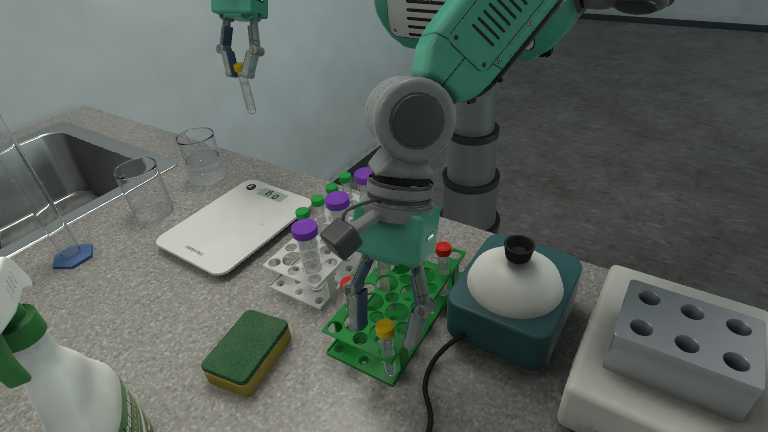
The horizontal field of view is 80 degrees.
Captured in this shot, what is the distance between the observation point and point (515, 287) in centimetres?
50.6

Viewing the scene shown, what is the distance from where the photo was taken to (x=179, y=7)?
5.025ft

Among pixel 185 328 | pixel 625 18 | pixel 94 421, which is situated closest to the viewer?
pixel 94 421

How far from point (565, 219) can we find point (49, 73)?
2063 mm

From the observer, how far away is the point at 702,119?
2922mm

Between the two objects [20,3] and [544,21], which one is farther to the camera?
[20,3]

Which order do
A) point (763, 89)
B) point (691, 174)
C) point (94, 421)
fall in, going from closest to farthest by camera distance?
1. point (94, 421)
2. point (691, 174)
3. point (763, 89)

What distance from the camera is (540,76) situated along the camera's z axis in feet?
12.138

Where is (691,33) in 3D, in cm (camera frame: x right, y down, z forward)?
(287.3, -170.5, 430.2)

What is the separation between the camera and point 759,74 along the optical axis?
11.250 ft

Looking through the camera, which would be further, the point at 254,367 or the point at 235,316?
the point at 235,316

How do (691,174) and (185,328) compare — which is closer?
(185,328)

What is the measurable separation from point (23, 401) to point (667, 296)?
0.723m

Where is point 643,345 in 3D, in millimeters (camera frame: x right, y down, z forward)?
(227, 113, 403)

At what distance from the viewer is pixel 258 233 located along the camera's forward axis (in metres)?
0.749

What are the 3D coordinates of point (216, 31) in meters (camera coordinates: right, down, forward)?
(-0.608, -0.670, 1.672)

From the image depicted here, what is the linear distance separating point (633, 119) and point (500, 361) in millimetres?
2966

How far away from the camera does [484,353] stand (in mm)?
555

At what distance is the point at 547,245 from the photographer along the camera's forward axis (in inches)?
81.27

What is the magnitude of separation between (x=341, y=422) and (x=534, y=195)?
2.083 metres

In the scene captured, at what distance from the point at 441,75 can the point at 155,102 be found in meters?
1.450

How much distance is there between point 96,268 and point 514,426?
660 millimetres

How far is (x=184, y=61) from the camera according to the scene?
63.00 inches
